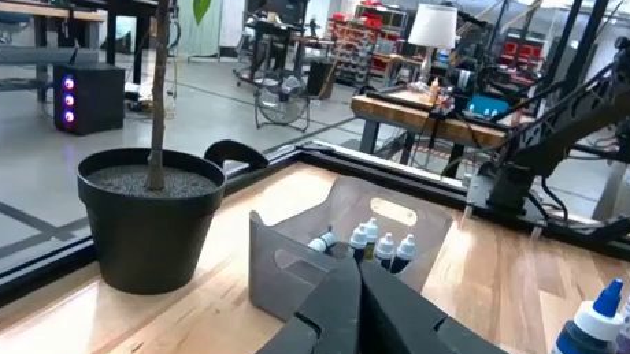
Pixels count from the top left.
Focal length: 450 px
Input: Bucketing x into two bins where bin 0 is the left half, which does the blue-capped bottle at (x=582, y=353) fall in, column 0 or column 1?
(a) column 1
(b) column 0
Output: (a)
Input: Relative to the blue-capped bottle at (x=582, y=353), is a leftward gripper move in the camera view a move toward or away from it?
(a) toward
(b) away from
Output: (b)
